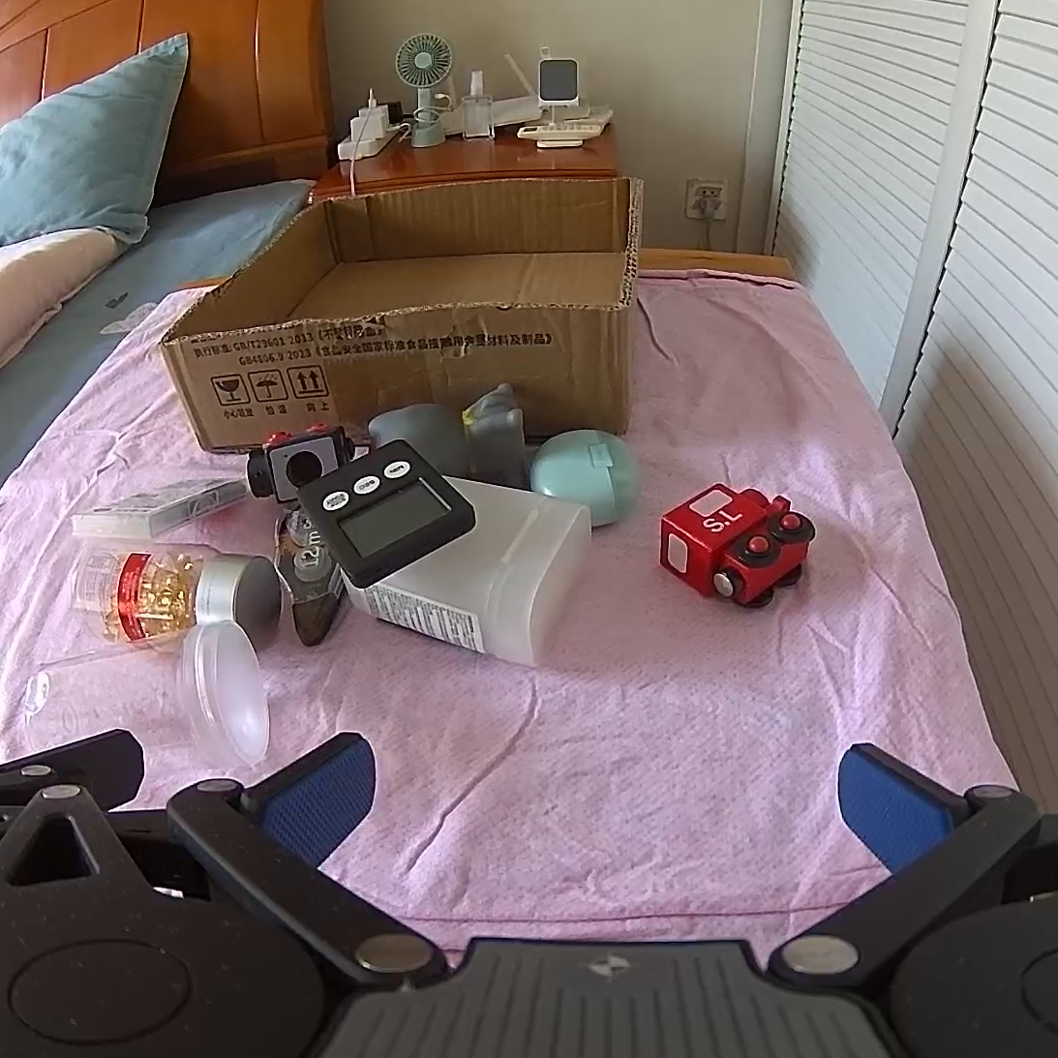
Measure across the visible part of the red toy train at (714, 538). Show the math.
Actual size ≈ 6.3 cm
Opposite edges: (661, 523), (803, 563)
Size in pixels = √((803 - 661)² + (563 - 523)²) = 148 px
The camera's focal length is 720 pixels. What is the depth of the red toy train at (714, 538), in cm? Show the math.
Distance = focal length · actual size / size in pixels = 720 · 6.3 / 148 = 30.6 cm
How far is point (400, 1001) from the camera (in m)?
0.050
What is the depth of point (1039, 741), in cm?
49.5
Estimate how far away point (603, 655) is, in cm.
28.2
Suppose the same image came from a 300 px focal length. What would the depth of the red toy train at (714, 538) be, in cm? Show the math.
Distance = focal length · actual size / size in pixels = 300 · 6.3 / 148 = 12.8 cm
